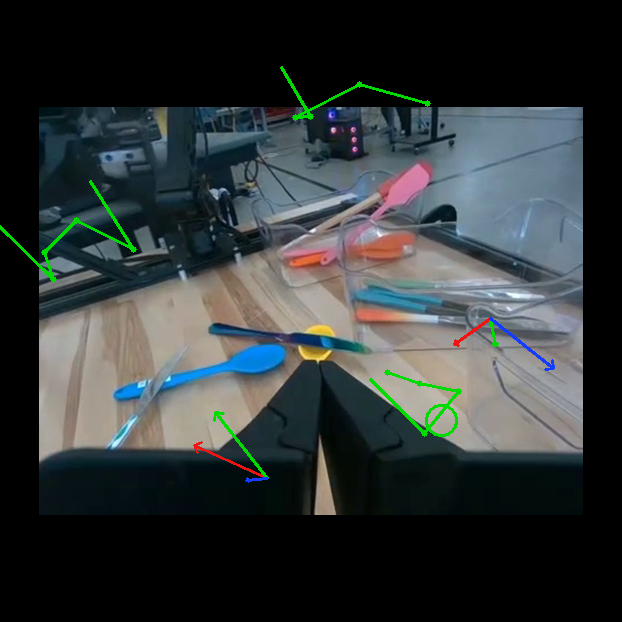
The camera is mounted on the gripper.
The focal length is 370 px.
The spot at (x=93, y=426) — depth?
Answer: About 37.8 centimetres.
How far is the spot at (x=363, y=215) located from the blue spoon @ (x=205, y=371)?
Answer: About 33.1 centimetres.
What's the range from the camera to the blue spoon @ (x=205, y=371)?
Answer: About 41.3 centimetres.
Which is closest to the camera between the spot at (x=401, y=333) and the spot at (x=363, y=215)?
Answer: The spot at (x=401, y=333).
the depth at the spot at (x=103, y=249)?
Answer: About 85.0 centimetres.
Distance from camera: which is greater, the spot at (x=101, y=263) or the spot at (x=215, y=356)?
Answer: The spot at (x=101, y=263).
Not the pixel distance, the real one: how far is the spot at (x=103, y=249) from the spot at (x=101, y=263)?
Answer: About 29.9 centimetres.
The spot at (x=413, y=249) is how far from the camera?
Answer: About 62.9 centimetres.
